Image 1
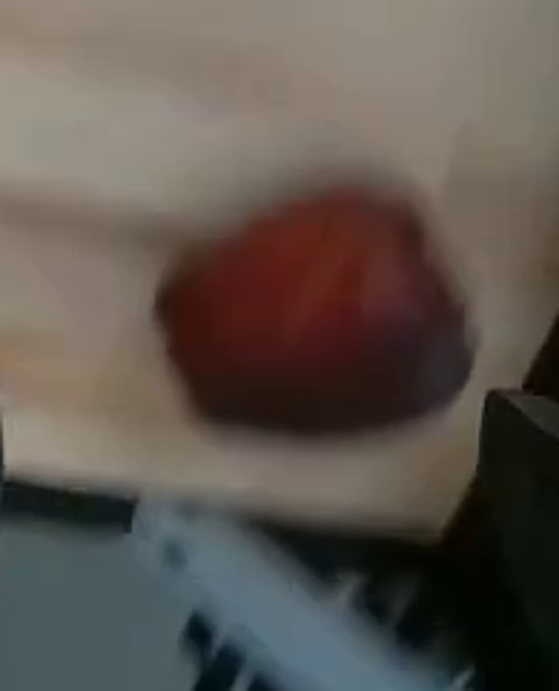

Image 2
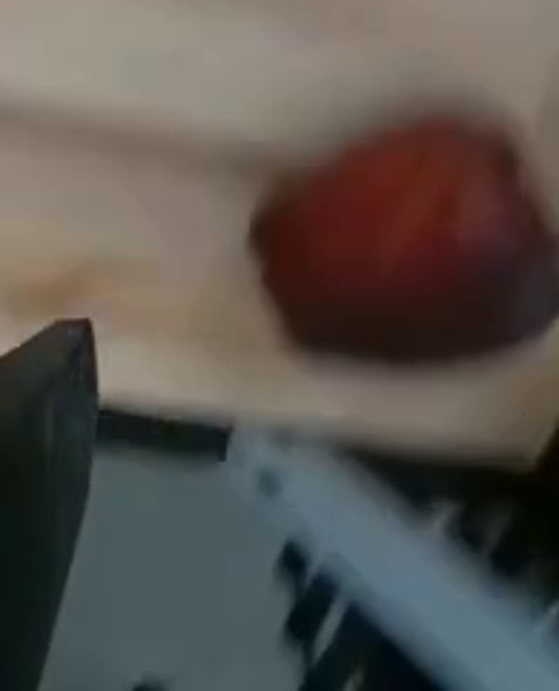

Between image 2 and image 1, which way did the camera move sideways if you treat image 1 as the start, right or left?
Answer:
left
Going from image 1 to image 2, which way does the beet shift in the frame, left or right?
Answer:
right
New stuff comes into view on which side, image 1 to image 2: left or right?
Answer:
left
